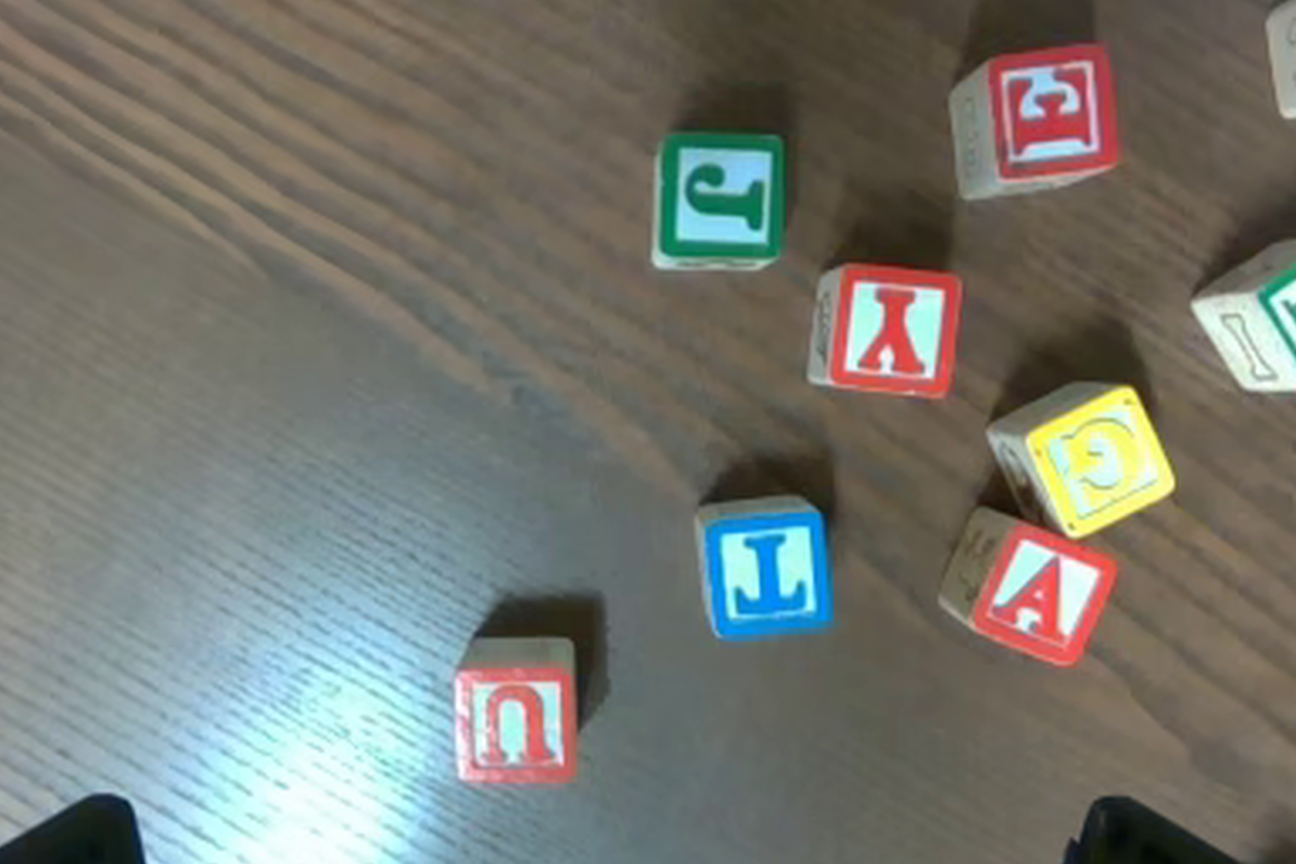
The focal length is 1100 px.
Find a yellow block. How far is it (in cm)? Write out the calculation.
Position in the image: (1105, 470)
Edges: (1044, 490), (1156, 434)
Apparent size = √((1156 - 1044)² + (490 - 434)²) = 125 px
Real size ≈ 3.1 cm
Distance = focal length × real size / apparent size = 1100 × 3.1 / 125 = 27.3 cm
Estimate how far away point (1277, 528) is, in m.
0.306
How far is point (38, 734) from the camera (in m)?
0.313
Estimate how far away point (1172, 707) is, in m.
0.311
